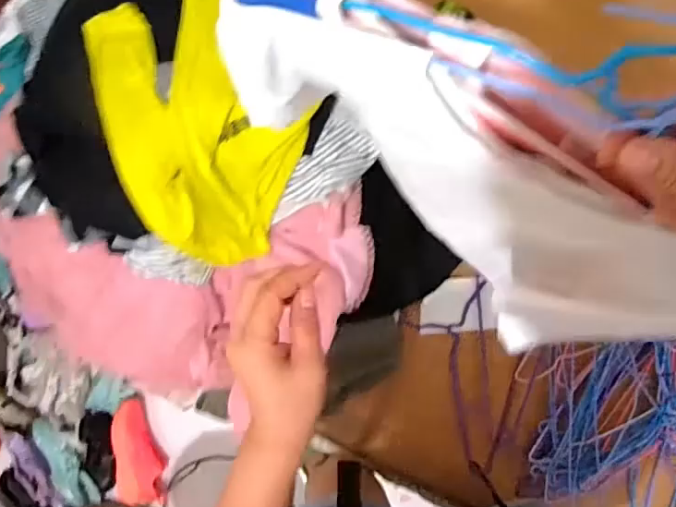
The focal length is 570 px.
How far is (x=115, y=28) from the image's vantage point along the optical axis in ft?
2.430

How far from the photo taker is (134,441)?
4.092 ft

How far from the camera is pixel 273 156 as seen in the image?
775 millimetres

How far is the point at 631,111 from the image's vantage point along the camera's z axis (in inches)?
8.39

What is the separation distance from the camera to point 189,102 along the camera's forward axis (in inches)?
28.75

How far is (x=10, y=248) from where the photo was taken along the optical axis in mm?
815

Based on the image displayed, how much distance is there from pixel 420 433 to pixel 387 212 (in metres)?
0.340

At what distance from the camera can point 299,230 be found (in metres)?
0.829

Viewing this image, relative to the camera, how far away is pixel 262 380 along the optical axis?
15.52 inches

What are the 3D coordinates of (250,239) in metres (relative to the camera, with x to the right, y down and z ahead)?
(-0.125, -0.018, 0.806)

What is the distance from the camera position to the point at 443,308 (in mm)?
882

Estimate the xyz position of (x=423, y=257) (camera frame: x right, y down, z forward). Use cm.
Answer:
(12.8, 0.7, 85.5)

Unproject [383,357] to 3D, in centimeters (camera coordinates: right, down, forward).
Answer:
(6.7, 16.0, 86.5)
